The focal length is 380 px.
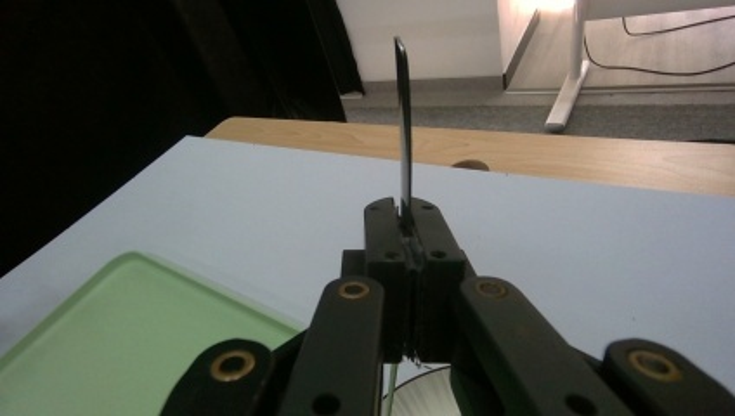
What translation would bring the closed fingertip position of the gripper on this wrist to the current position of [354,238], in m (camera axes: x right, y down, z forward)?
(-0.021, 0.025, 0.271)

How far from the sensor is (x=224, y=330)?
344 millimetres

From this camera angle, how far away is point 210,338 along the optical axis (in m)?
0.34

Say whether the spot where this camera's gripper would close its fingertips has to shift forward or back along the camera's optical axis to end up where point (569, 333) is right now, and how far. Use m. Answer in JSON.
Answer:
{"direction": "forward", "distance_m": 0.144}

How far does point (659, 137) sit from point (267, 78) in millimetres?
1414

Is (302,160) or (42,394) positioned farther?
(302,160)

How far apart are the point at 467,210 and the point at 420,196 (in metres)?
0.06

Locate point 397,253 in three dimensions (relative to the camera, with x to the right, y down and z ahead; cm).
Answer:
(0.7, 1.0, 8.2)

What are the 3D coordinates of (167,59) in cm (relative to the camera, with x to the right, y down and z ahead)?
(-68.9, -51.0, 129.3)

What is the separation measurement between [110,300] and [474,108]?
5.043 ft

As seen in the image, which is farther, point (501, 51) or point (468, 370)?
point (501, 51)

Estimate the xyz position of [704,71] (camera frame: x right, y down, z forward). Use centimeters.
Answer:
(125.1, -50.3, 138.8)

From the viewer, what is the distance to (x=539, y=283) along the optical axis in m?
0.29

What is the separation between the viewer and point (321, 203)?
1.443 feet

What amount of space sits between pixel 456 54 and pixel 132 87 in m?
1.28

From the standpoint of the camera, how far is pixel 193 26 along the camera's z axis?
1300 mm

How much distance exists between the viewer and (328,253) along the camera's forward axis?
37.7 cm

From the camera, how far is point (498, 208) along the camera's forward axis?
35.3 centimetres

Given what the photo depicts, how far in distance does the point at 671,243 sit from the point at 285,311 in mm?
315

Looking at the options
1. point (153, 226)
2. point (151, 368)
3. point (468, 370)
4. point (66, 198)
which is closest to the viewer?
point (468, 370)

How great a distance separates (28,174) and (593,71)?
202.3 cm

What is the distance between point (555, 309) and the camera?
0.27 meters

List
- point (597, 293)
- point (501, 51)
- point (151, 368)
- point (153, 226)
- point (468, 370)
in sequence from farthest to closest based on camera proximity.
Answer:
point (501, 51)
point (153, 226)
point (151, 368)
point (597, 293)
point (468, 370)

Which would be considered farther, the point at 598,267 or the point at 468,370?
the point at 598,267

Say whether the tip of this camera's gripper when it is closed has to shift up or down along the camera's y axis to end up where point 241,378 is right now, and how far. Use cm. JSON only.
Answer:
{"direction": "down", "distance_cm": 1.7}

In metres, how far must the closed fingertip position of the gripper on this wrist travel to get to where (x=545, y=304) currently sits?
0.21

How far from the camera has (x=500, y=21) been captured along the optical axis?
1524mm
